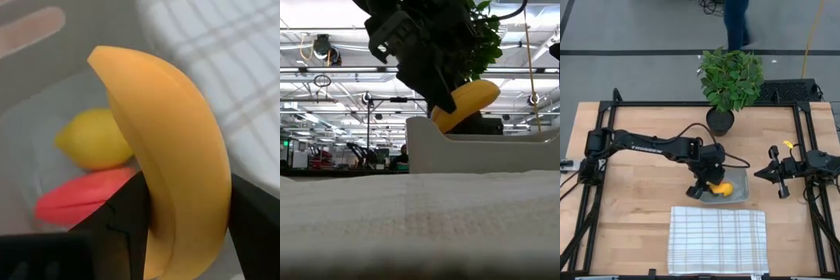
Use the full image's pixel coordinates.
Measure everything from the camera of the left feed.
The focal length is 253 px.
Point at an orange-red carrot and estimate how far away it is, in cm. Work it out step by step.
Pixel: (80, 204)
Edge pixels: (41, 220), (130, 168)
Size in the image = sqrt((130 - 41)^2 + (220 - 168)^2) = 103 px
True size: about 6.4 cm
Distance = focal length * true size / size in the image = 253 * 6.4 / 103 = 15.7 cm
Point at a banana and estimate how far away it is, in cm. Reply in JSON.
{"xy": [171, 140], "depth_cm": 8.2}
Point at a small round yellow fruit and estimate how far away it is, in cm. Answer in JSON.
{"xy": [93, 140], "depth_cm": 16.1}
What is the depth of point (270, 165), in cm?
19.3
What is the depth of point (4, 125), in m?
0.189
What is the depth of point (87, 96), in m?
0.205
